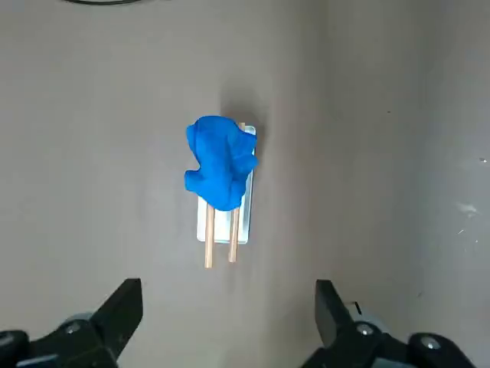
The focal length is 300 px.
the blue rag vertical displacement from TCP boresight, wrist camera	Up: 7.2 cm
sideways offset of the blue rag from fingertips	Left: 3.1 cm
fingertips to the blue rag along approach axis	28.1 cm
